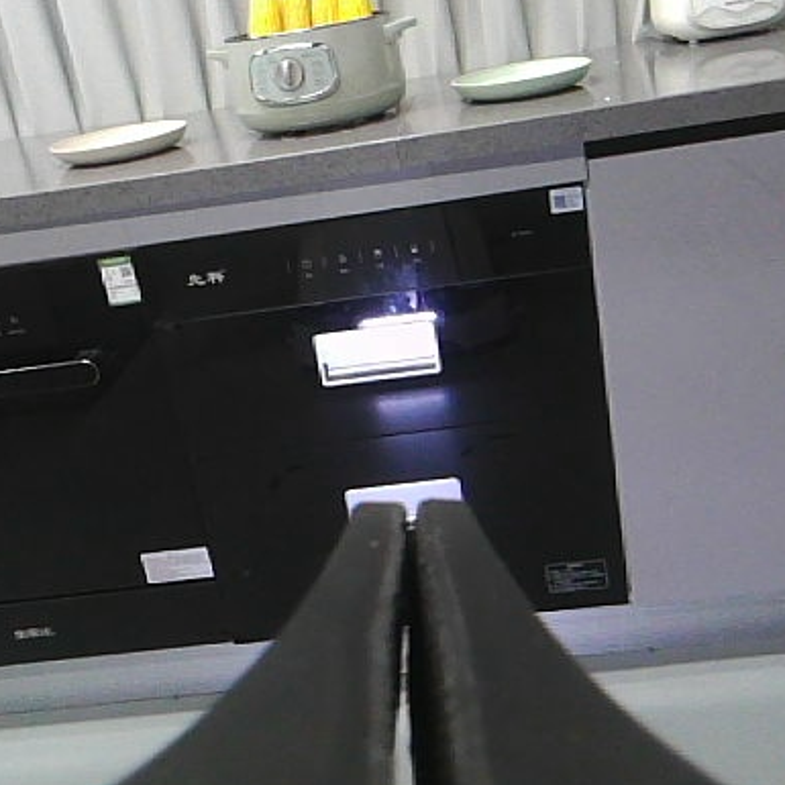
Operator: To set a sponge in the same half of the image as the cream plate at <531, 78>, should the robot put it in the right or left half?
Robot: right
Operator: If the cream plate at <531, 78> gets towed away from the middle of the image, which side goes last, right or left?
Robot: left
